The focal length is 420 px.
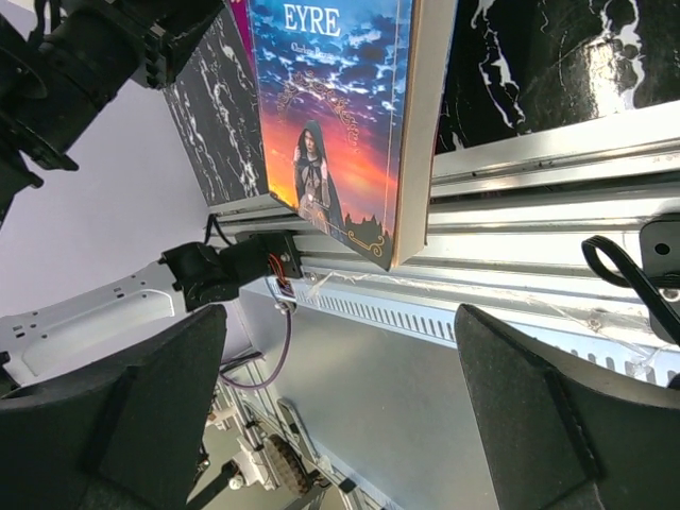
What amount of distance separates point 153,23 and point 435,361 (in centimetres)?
38.0

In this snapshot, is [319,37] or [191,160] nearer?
[319,37]

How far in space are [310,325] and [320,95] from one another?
42.3 cm

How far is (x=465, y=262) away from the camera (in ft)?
1.071

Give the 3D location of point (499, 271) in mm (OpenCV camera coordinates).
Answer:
(113, 9, 302)

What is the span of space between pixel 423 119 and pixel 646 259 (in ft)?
0.455

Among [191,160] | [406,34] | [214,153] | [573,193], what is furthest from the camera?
[191,160]

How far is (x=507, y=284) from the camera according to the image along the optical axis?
30.1cm

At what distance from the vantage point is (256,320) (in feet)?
2.766

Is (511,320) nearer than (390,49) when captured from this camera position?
No

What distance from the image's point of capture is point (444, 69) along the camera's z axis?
0.224 m

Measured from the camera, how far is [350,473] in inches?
30.13

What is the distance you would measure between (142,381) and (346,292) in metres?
0.409

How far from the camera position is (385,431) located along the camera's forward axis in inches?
22.34

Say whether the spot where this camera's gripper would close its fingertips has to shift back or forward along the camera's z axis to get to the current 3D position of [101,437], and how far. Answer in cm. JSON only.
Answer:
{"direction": "back", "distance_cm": 7.6}

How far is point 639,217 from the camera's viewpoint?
8.51 inches

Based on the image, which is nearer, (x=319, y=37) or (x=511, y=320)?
(x=319, y=37)

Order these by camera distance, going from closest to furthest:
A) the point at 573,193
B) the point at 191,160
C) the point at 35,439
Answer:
1. the point at 35,439
2. the point at 573,193
3. the point at 191,160

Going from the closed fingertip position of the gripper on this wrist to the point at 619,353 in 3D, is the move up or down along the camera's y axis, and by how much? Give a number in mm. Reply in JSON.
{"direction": "down", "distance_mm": 38}

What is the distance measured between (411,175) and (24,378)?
18.73 inches

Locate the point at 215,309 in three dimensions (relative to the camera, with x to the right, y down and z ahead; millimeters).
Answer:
(-43, 17, 138)

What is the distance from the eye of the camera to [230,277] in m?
0.575

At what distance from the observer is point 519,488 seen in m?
0.096

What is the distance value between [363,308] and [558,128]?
0.972 ft

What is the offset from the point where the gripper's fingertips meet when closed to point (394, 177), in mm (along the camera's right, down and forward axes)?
(30, -66, 88)

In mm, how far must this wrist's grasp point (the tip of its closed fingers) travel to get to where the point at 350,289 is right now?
337

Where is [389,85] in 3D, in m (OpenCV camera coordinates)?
(0.023, -0.090, 0.214)
